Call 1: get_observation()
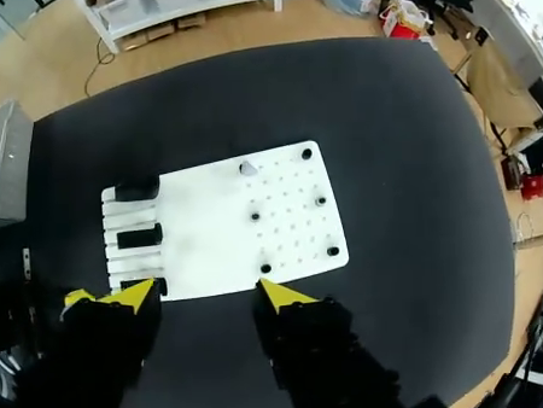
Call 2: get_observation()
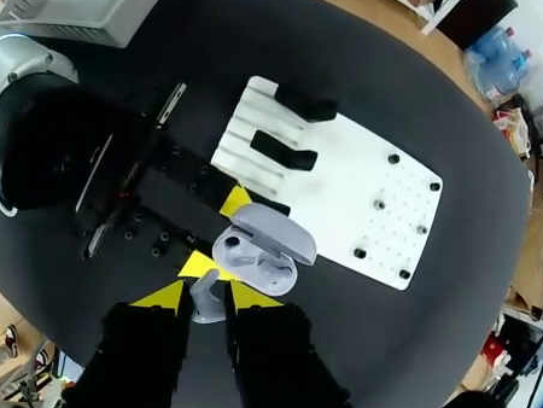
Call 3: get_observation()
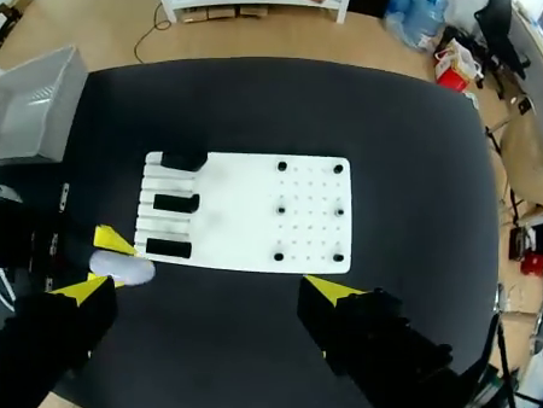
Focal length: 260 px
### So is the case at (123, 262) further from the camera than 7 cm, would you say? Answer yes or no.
Yes

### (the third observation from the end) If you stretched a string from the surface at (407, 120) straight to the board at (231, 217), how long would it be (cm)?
Roughly 30.4 cm

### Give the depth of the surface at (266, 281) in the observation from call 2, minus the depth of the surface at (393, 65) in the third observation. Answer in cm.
-119.1 cm

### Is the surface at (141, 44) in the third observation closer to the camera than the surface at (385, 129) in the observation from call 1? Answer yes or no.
No

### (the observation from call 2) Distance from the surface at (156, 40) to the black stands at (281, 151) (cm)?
Roughly 23.2 cm

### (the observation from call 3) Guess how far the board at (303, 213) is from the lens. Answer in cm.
Roughly 33.8 cm

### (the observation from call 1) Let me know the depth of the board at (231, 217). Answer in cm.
Roughly 29.6 cm

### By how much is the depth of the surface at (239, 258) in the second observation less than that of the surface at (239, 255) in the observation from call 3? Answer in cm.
19.0 cm

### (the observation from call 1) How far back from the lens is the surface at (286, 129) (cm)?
Roughly 32.9 cm

